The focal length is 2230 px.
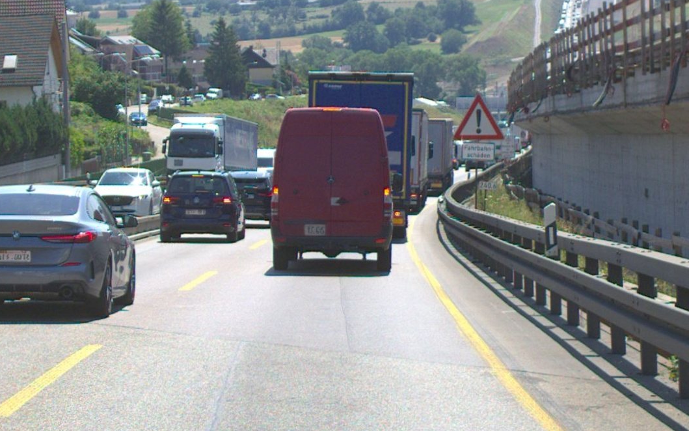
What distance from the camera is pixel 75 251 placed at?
22.8m

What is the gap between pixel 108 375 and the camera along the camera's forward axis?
16.9 m

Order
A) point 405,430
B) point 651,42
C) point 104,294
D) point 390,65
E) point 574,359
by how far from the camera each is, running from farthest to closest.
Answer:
point 390,65
point 651,42
point 104,294
point 574,359
point 405,430

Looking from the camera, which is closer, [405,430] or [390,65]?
[405,430]

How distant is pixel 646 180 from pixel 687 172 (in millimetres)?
8230

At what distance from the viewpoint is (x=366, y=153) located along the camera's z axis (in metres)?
35.2

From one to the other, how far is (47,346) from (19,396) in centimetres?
445

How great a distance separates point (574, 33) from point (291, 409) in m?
51.2

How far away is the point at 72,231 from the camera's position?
74.8 feet

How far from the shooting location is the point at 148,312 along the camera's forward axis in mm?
24894

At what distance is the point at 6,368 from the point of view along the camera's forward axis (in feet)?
57.2

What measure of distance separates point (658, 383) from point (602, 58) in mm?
39198

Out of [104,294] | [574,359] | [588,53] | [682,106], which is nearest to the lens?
[574,359]

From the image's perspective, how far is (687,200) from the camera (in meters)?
49.3

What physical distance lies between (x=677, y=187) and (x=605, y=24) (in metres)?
5.82

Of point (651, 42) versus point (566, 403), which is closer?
point (566, 403)

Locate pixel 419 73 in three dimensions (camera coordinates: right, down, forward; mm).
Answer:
(1819, -3439, 54333)

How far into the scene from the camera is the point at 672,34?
139ft

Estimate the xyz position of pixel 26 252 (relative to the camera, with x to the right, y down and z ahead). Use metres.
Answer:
(-3.23, 0.38, 22.56)

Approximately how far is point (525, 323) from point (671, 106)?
21.0 meters

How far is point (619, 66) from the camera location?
52.5 meters

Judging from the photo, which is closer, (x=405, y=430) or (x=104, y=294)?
(x=405, y=430)

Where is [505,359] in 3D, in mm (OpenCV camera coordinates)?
(1371, 1219, 18993)
